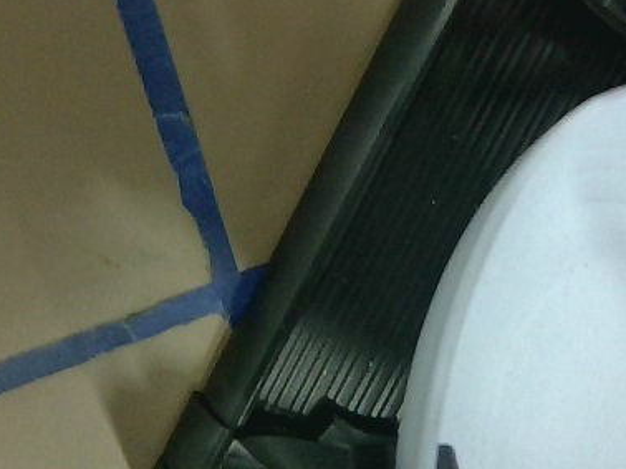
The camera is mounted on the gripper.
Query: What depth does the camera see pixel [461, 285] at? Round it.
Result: about 0.15 m
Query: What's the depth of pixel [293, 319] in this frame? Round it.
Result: about 0.23 m
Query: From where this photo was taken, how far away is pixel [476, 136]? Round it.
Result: about 0.23 m
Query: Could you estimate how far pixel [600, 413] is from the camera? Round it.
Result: about 0.21 m
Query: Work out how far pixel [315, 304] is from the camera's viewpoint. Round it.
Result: about 0.23 m
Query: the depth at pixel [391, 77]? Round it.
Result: about 0.22 m
